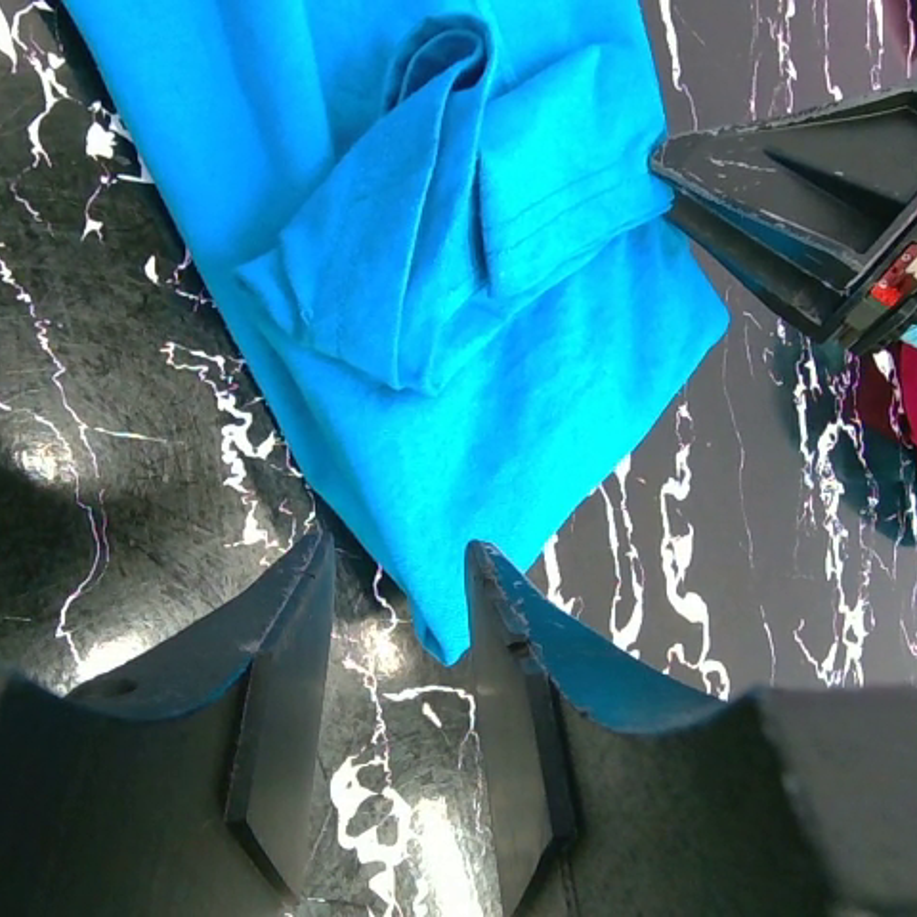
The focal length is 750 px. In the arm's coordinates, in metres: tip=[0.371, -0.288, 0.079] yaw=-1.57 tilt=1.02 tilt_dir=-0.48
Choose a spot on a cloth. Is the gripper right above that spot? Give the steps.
Cloth: at (413, 195)
Where the gripper would land: (255, 533)
Error right in the picture ≈ 0.016 m
Error up in the picture ≈ 0.082 m
Picture right, in the arm's axes = (cos(yaw), sin(yaw)) = (cos(-1.57), sin(-1.57)) = (0.001, -1.000)
Picture up, in the arm's axes = (-sin(yaw), cos(yaw)) = (1.000, 0.001)
Move = error right × picture right + error up × picture up = 0.016 × (0.001, -1.000) + 0.082 × (1.000, 0.001) = (0.082, -0.016) m
Goal = tip + move = (0.371, -0.288) + (0.082, -0.016) = (0.453, -0.304) m
Length of the move = √(0.082² + (-0.016)²) = 0.084 m
Lined up (within 0.02 m)? 0.084 ≥ 0.02, so no
